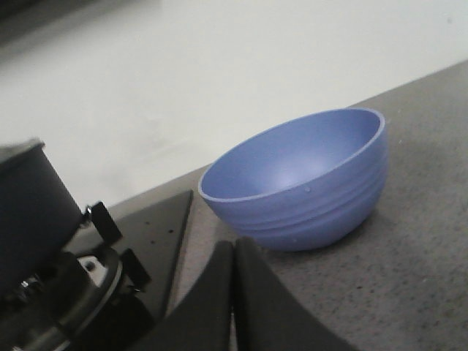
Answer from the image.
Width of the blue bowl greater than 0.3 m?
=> nope
